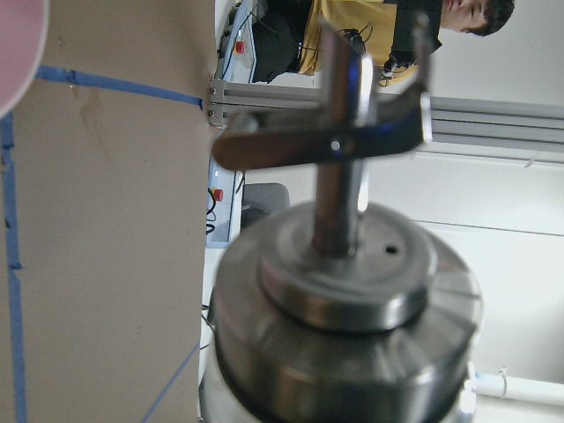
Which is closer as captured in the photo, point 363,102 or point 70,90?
point 363,102

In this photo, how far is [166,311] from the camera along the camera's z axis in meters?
0.542

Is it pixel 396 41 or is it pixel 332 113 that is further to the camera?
pixel 396 41

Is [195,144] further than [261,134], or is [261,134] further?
[195,144]

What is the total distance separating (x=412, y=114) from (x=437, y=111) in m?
0.497

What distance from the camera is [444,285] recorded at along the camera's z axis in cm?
13.4

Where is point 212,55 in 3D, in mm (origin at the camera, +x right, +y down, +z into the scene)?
(-106, -233, 612)

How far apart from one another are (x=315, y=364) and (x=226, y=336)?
30 millimetres

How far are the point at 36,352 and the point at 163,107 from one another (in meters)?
0.281

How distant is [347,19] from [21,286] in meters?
1.477

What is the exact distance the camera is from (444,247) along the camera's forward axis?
0.146m

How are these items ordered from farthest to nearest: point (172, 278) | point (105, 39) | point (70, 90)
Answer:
point (172, 278), point (105, 39), point (70, 90)

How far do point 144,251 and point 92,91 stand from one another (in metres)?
0.189

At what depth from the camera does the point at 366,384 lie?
10.8cm

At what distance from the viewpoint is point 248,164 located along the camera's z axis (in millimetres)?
129

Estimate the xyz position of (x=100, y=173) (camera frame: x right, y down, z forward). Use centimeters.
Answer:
(-15.9, -3.2, 35.6)

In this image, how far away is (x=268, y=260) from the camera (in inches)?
5.29

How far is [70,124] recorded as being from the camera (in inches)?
12.20

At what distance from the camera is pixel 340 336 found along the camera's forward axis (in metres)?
0.118

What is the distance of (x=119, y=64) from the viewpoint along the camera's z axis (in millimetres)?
367

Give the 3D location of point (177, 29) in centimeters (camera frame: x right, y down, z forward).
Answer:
(-12.4, -21.3, 48.0)

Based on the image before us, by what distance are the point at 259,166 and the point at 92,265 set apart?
0.288 meters

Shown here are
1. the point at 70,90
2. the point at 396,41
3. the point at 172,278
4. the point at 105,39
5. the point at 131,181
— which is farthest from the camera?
the point at 396,41
